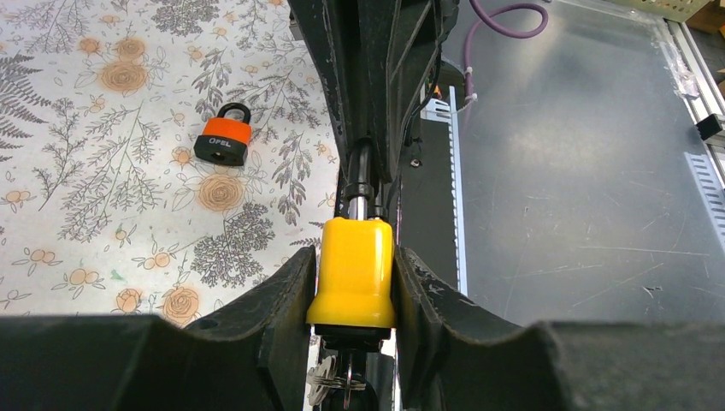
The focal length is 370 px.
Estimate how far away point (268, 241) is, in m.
0.33
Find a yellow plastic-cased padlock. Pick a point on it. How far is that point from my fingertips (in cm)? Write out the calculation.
Where the fingertips would meet: pixel (358, 255), depth ≈ 14.9 cm
Yellow plastic-cased padlock: pixel (350, 303), depth ≈ 10.8 cm
Ahead = object depth - fingertip depth = 10.8 - 14.9 = -4.1 cm
Right of the fingertips ≈ -0.2 cm
Down from the fingertips ≈ 0.9 cm
Total distance = √(ahead² + right² + down²) = √((-4.1)² + (-0.2)² + 0.9²) = 4.2 cm
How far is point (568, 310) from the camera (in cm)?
35.9
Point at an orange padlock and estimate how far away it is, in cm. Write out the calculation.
Pixel: (222, 141)
Edge pixels: (204, 128), (250, 138)
Apparent span = √((250 - 204)² + (138 - 128)²) = 47 px
Physical span ≈ 4.3 cm
Depth = focal length · physical span / apparent span = 370 · 4.3 / 47 = 33.9 cm
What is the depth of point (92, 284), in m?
0.29
